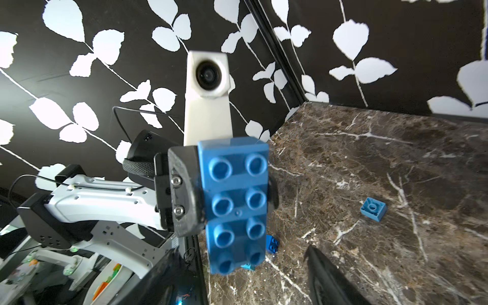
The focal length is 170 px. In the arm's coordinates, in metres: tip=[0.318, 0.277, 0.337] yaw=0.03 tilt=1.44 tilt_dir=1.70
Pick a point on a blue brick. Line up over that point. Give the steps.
Blue brick: at (232, 159)
Spot straight below the gripper: (242, 254)
Offset right in the picture ≈ 0.026 m (measured in the arm's xy plane; from this camera angle, the point appears left of the landing spot)
Offset up in the picture ≈ 0.013 m
Picture right, in the arm's axes = (cos(yaw), sin(yaw)) = (cos(0.03), sin(0.03)) = (1.000, 0.030)
Picture up, in the arm's axes = (-sin(yaw), cos(yaw)) = (-0.030, 1.000)
Move = offset right × picture right + offset up × picture up = 0.026 × (1.000, 0.030) + 0.013 × (-0.030, 1.000) = (0.026, 0.014) m
Target = tip + move = (0.318, 0.277) + (0.026, 0.014) = (0.344, 0.291) m
Distance to move = √(0.026² + 0.014²) = 0.030 m
Lined up already (within 0.02 m)? 0.030 ≥ 0.02, so no
